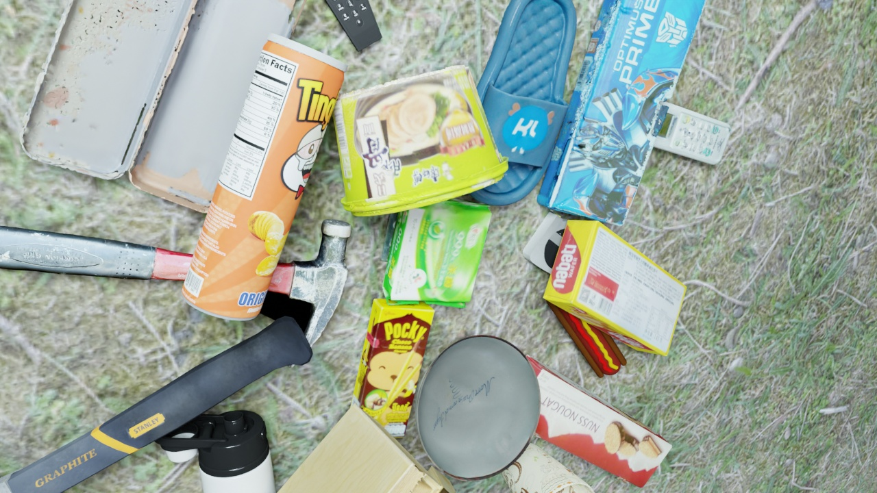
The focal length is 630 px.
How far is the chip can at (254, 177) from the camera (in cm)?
48.5
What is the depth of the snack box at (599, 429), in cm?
78.4
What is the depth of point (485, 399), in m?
0.648
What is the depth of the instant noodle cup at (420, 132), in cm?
52.7
